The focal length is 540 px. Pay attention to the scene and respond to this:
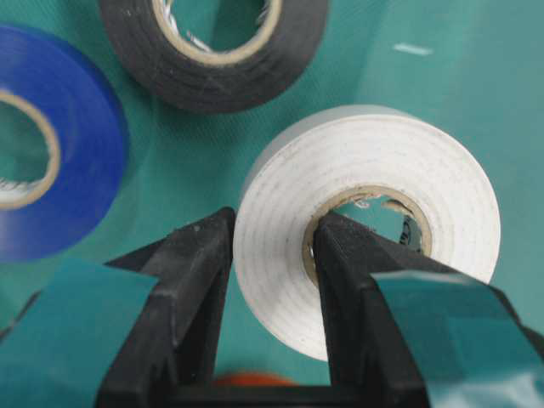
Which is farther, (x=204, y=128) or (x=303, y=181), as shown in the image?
(x=204, y=128)

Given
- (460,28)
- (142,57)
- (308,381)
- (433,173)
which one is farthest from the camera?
(308,381)

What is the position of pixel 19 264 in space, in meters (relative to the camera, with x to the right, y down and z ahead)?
(-0.091, 0.024, 0.202)

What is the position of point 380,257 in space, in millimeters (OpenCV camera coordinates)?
(22, 11, 103)

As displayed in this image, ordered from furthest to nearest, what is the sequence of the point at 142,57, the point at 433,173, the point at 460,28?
the point at 460,28 → the point at 142,57 → the point at 433,173

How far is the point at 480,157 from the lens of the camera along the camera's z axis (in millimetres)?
212

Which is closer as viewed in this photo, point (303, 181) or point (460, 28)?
point (303, 181)

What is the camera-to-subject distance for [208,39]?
0.18 metres

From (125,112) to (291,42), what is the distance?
0.207ft

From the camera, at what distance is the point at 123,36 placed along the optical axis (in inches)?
6.34

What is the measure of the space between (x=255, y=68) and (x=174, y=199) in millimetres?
60

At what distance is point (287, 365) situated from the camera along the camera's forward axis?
0.23 m

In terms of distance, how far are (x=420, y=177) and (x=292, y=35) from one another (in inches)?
2.34

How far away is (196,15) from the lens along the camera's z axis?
0.582ft

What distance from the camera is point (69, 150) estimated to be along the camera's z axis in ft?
0.56

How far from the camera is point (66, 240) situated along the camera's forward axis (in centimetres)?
18.2

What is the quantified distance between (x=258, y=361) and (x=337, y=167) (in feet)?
0.39

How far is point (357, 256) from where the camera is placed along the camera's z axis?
105mm

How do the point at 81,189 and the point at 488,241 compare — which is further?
the point at 81,189

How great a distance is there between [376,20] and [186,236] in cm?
11.2

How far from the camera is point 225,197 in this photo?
0.20m

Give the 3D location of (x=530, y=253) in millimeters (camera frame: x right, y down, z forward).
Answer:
(116, 23, 234)
